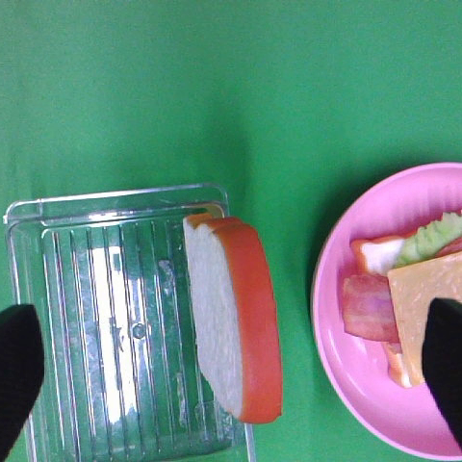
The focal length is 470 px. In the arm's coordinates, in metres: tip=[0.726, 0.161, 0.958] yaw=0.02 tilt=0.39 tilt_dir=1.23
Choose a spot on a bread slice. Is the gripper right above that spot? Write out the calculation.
Bread slice: at (233, 303)
Spot straight below the gripper: (183, 255)
Error right in the picture ≈ 0.016 m
Error up in the picture ≈ -0.011 m
Picture right, in the arm's axes = (cos(yaw), sin(yaw)) = (cos(0.02), sin(0.02)) = (1.000, 0.020)
Picture up, in the arm's axes = (-sin(yaw), cos(yaw)) = (-0.020, 1.000)
Move = error right · picture right + error up · picture up = 0.016 · (1.000, 0.020) + (-0.011) · (-0.020, 1.000) = (0.016, -0.011) m
Goal = tip + move = (0.726, 0.161) + (0.016, -0.011) = (0.742, 0.150) m
Length of the move = √(0.016² + (-0.011)²) = 0.019 m
Lined up (within 0.02 m)? 0.019 < 0.02, so yes
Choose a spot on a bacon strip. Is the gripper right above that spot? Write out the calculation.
Bacon strip: at (368, 315)
Spot straight below the gripper: (183, 255)
Error right in the picture ≈ 0.128 m
Error up in the picture ≈ -0.042 m
Picture right, in the arm's axes = (cos(yaw), sin(yaw)) = (cos(0.02), sin(0.02)) = (1.000, 0.020)
Picture up, in the arm's axes = (-sin(yaw), cos(yaw)) = (-0.020, 1.000)
Move = error right · picture right + error up · picture up = 0.128 · (1.000, 0.020) + (-0.042) · (-0.020, 1.000) = (0.129, -0.039) m
Goal = tip + move = (0.726, 0.161) + (0.129, -0.039) = (0.855, 0.122) m
Length of the move = √(0.129² + (-0.039)²) = 0.135 m
Lined up (within 0.02 m)? 0.135 ≥ 0.02, so no
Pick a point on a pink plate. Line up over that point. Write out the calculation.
Pink plate: at (402, 416)
Spot straight below the gripper: (183, 255)
Error right in the picture ≈ 0.161 m
Error up in the picture ≈ -0.117 m
Picture right, in the arm's axes = (cos(yaw), sin(yaw)) = (cos(0.02), sin(0.02)) = (1.000, 0.020)
Picture up, in the arm's axes = (-sin(yaw), cos(yaw)) = (-0.020, 1.000)
Move = error right · picture right + error up · picture up = 0.161 · (1.000, 0.020) + (-0.117) · (-0.020, 1.000) = (0.163, -0.114) m
Goal = tip + move = (0.726, 0.161) + (0.163, -0.114) = (0.889, 0.047) m
Length of the move = √(0.163² + (-0.114)²) = 0.199 m
Already lined up (within 0.02 m)? 0.199 ≥ 0.02, so no
